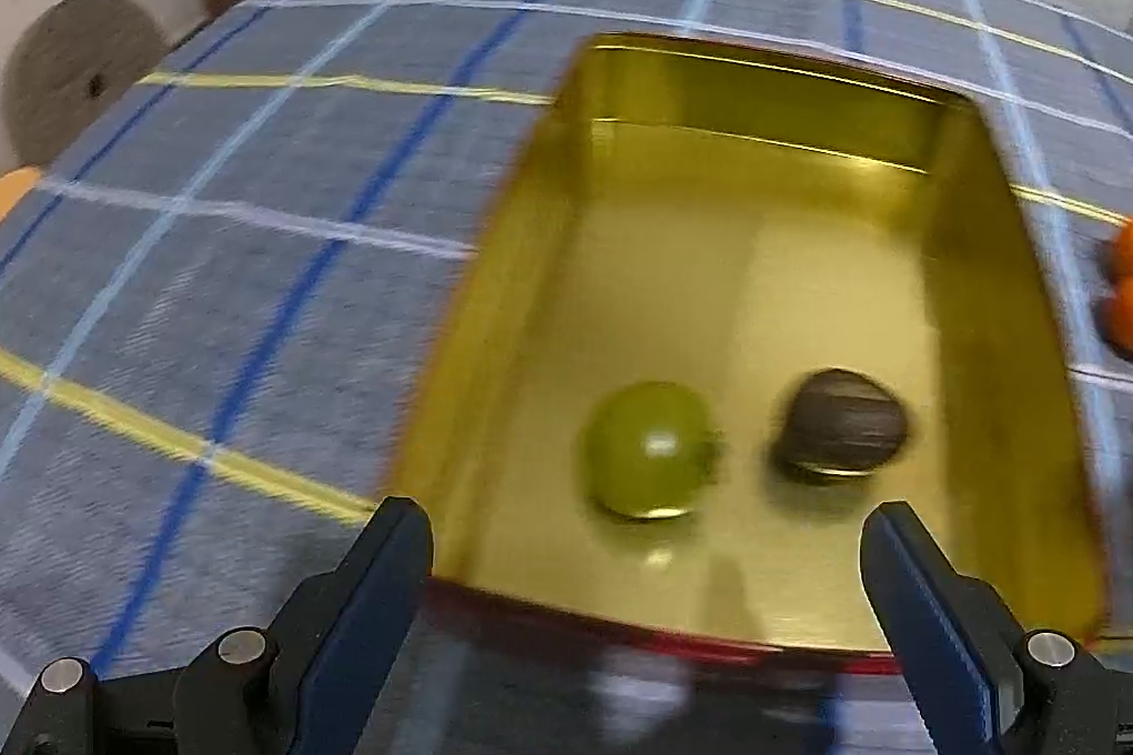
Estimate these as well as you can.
### Which side of the green fruit at (649, 436), left or right from the camera's view, can a gripper come in from sideways with no risk of bumping the grey disc at (88, 46)?
Right.

### Turn this picture upside down. Is the green fruit at (649, 436) then on the left or right of the grey disc at (88, 46)?
Left.

